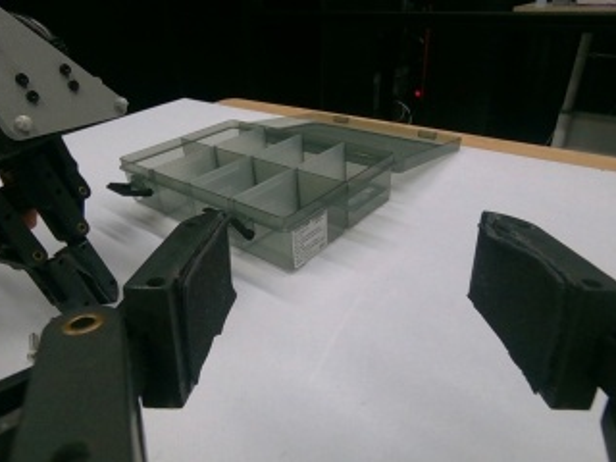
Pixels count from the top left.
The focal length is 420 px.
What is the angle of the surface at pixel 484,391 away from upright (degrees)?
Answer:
90
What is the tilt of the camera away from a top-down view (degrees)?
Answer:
59
